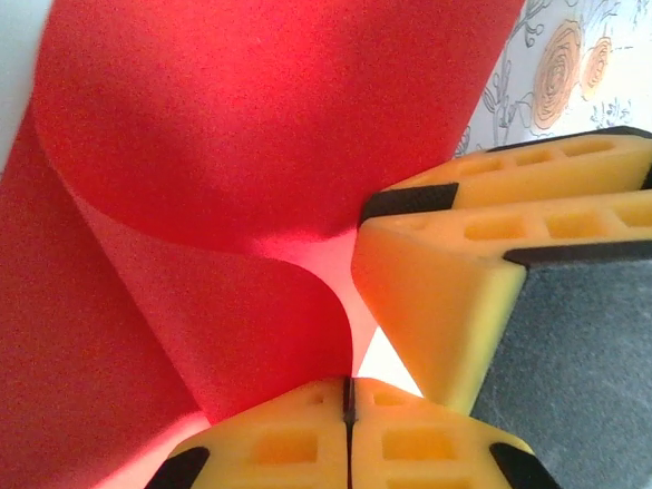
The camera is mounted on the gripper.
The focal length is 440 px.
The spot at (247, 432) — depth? 6.8cm
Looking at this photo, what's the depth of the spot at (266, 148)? 8.0cm
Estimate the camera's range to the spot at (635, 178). 8.9cm
